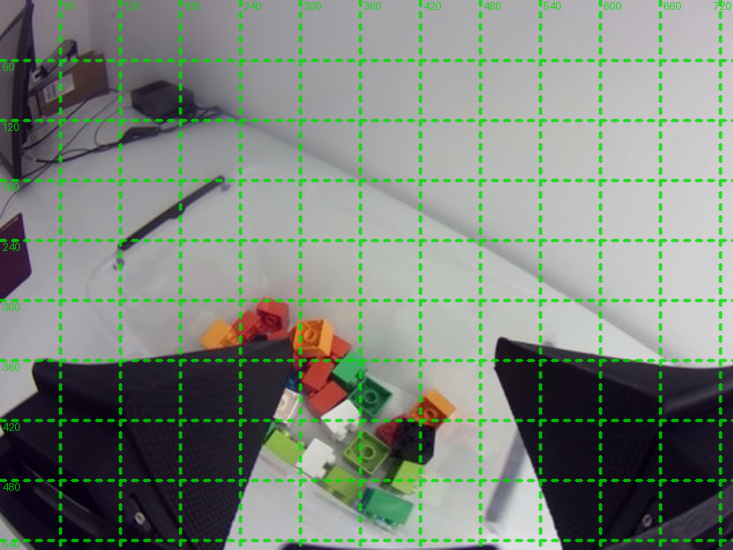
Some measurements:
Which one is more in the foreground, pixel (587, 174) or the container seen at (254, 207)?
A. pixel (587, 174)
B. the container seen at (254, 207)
B.
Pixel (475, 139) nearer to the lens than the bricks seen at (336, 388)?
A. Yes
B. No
B.
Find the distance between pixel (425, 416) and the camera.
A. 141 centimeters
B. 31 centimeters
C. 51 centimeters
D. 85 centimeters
B.
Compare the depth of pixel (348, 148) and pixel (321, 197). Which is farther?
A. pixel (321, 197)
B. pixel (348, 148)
B.
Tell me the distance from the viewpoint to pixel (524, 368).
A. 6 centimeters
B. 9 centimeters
B.
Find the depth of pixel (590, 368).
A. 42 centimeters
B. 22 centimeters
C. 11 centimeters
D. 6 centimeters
D.
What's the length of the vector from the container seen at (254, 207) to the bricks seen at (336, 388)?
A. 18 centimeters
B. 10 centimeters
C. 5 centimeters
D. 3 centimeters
A.
